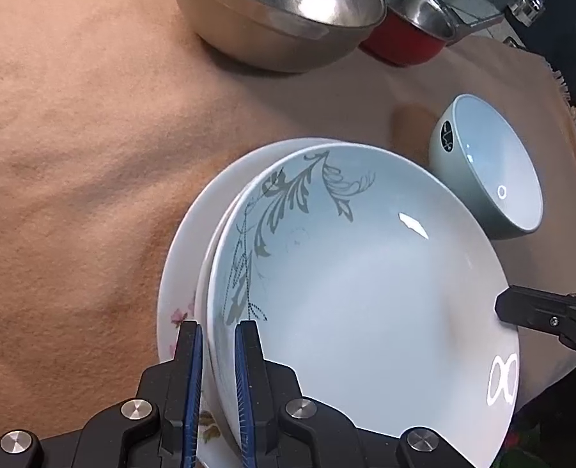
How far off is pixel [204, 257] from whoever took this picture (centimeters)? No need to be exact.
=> 16 centimetres
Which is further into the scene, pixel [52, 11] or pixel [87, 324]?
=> pixel [52, 11]
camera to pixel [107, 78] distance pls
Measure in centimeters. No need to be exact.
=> 20 centimetres
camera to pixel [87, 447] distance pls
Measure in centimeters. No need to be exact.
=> 6 centimetres
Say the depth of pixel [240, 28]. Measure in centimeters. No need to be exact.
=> 19 centimetres
